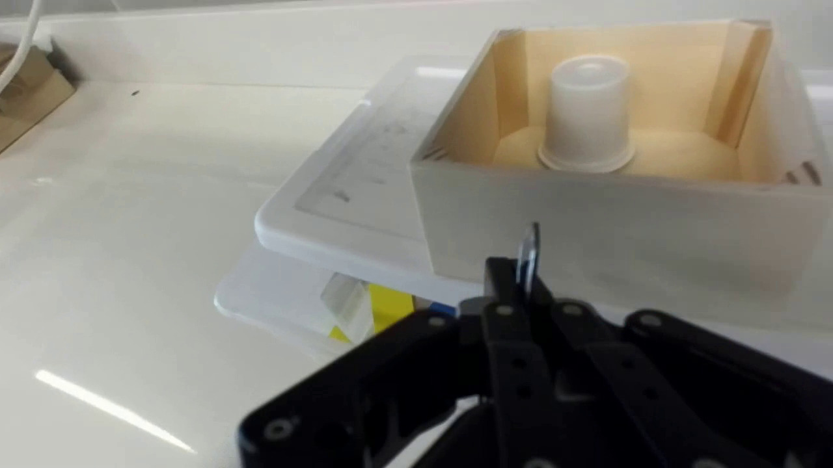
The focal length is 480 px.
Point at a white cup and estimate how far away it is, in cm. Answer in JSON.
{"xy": [586, 147], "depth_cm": 25.0}
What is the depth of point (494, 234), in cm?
19.2
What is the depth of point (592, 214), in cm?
17.0
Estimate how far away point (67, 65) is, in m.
0.81
